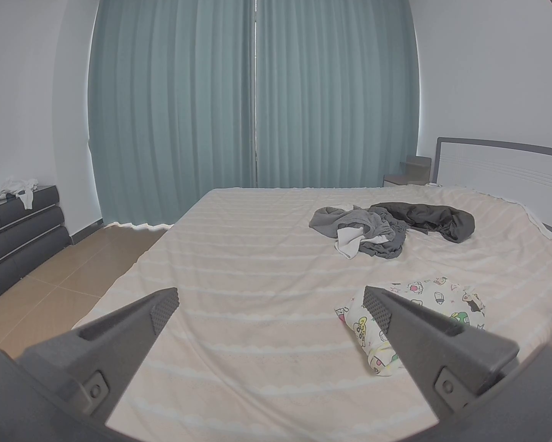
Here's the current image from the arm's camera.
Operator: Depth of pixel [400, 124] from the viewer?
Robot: 165.0 centimeters
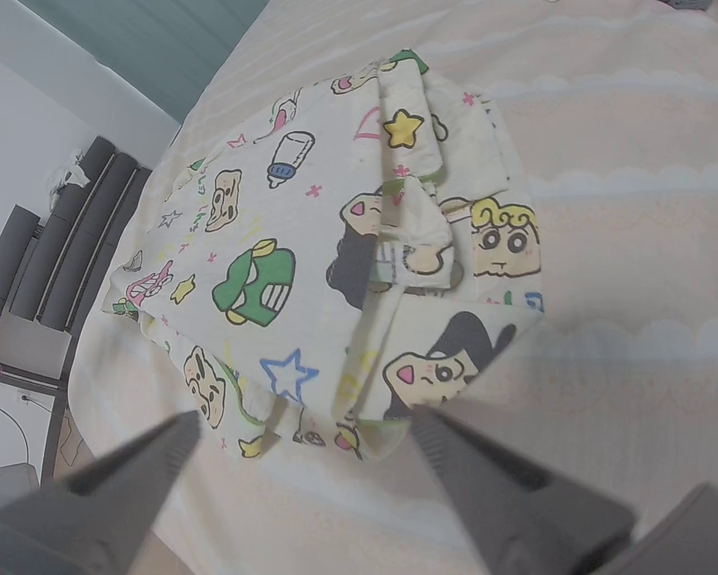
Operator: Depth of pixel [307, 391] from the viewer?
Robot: 10.2 centimeters
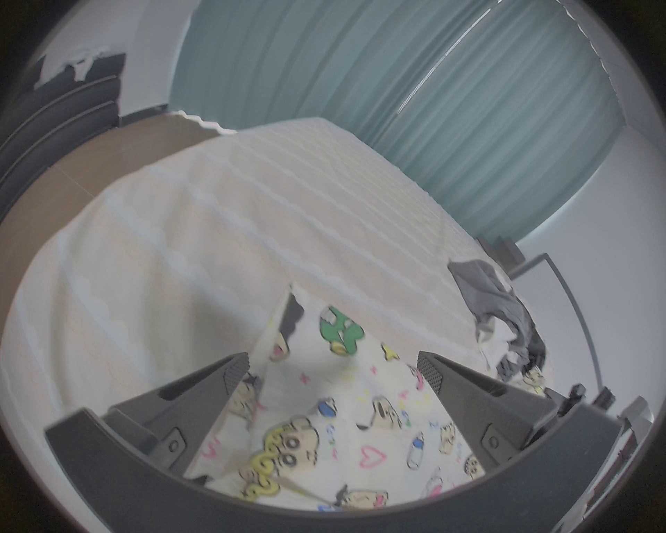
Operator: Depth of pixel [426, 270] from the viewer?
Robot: 34.0 centimeters
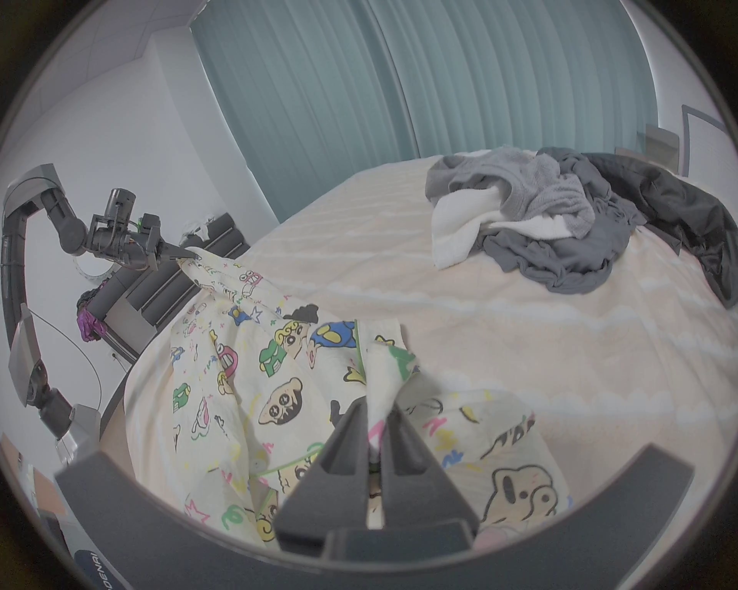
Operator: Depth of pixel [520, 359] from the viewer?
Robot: 12.5 centimeters
